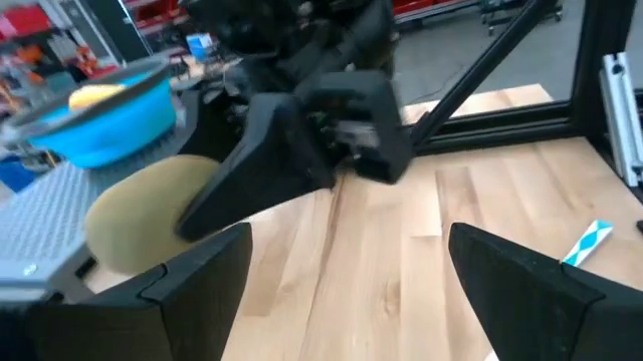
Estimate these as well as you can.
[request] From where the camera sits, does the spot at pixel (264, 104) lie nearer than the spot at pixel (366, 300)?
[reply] Yes.
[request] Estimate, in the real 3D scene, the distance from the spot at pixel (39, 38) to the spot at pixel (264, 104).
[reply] About 120.5in.
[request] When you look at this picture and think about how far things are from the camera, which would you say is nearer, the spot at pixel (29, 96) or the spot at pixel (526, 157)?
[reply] The spot at pixel (526, 157).
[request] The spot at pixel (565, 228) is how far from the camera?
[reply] About 13.0in.
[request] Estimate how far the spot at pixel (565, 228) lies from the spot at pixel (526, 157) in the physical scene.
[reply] About 5.1in.
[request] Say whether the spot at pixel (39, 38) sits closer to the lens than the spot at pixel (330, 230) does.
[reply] No.
